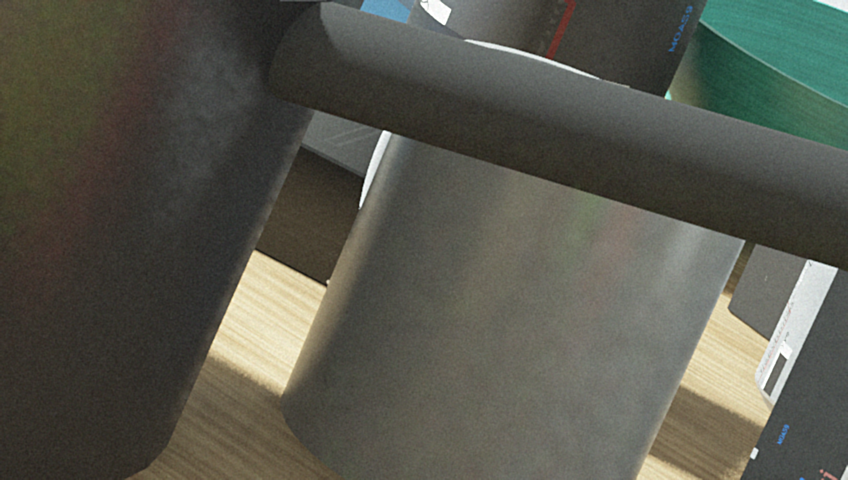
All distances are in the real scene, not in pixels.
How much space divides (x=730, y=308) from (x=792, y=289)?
0.026 metres

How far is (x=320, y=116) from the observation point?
89.8cm

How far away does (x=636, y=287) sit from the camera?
2.379 feet

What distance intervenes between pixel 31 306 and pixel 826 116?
0.456 metres

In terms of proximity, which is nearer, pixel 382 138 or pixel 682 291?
pixel 682 291

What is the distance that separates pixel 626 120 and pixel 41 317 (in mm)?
122

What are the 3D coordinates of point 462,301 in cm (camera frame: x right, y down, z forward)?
(0.9, 1.4, 72.6)

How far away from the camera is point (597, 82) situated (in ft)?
2.068

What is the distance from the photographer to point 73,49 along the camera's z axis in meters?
0.613

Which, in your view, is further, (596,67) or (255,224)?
(596,67)

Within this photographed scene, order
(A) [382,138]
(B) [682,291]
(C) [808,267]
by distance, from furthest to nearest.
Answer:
(C) [808,267]
(A) [382,138]
(B) [682,291]

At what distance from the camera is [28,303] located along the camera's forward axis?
0.636 m

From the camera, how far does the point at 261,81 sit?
650 mm

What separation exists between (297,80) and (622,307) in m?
0.115

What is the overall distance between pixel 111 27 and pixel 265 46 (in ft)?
0.133

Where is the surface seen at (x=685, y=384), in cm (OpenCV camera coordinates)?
(7.4, 4.1, 91.7)

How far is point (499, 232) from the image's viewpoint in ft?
2.364

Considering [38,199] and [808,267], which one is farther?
[808,267]

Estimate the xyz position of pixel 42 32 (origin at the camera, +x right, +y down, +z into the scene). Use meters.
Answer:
(-0.072, -0.039, 0.609)

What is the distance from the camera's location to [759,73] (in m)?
1.051

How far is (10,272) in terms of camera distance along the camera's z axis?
630mm

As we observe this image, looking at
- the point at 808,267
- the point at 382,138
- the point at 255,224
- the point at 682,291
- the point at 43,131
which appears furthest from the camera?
the point at 808,267

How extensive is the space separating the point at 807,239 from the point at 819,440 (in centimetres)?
19.5
